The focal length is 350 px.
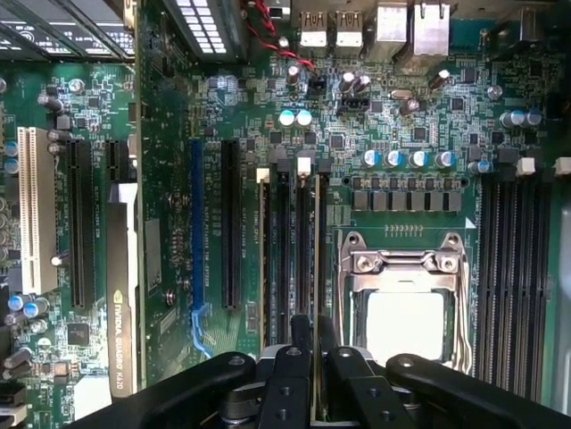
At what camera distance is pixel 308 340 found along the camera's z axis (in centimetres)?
12.4

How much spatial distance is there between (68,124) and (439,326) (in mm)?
230

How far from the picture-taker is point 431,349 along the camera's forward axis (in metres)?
0.193

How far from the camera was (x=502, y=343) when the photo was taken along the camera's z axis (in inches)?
7.82

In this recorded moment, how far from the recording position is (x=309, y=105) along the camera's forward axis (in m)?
0.191

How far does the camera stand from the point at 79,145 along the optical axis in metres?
0.180

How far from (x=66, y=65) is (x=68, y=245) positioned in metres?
0.098

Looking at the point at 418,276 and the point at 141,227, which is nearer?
the point at 141,227

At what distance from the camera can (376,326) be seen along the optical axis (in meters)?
0.192

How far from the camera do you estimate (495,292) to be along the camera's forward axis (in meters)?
0.198

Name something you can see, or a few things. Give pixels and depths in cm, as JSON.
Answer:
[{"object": "CPU socket", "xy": [407, 308], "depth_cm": 19.2}, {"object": "graphics card", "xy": [121, 296], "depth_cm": 12.5}]

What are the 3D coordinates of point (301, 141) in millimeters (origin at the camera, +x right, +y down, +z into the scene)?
(9, -42, 191)

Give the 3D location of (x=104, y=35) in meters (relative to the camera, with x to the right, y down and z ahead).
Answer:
(-0.083, -0.084, 0.160)

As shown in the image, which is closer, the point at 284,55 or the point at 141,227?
the point at 141,227

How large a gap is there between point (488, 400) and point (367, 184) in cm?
12.8

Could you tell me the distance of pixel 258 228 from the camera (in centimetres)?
19.4

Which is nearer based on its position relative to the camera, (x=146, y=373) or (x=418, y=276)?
(x=146, y=373)

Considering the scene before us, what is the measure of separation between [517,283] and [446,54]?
13.1 centimetres
